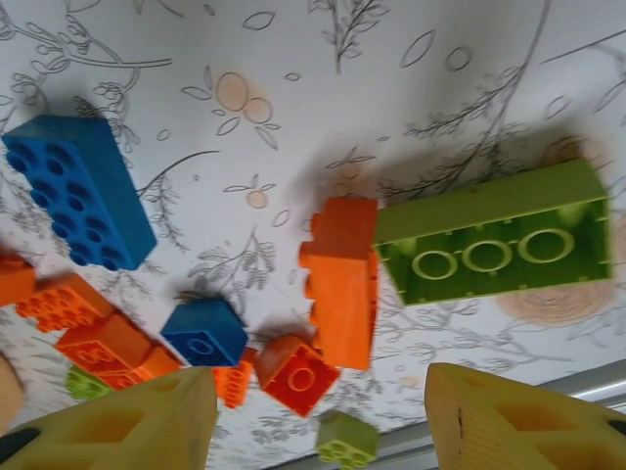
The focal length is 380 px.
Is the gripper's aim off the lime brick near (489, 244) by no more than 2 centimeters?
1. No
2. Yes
1.
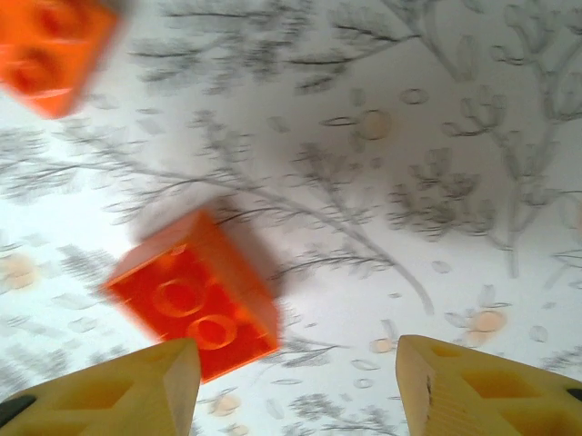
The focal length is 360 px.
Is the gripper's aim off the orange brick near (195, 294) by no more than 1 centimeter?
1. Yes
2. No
2.
